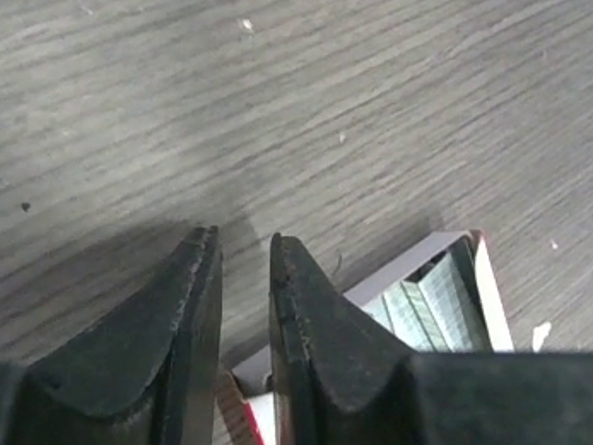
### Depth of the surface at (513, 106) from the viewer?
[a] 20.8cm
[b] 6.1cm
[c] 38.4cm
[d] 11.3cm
[a] 20.8cm

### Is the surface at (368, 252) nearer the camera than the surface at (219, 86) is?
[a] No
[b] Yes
[a] No

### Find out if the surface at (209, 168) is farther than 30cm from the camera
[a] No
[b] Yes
[a] No

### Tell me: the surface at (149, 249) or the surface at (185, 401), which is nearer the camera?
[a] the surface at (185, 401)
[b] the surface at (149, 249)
[a] the surface at (185, 401)

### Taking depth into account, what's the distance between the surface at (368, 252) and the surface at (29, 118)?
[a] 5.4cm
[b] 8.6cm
[b] 8.6cm

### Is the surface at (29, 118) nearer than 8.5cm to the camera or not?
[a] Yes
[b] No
[b] No

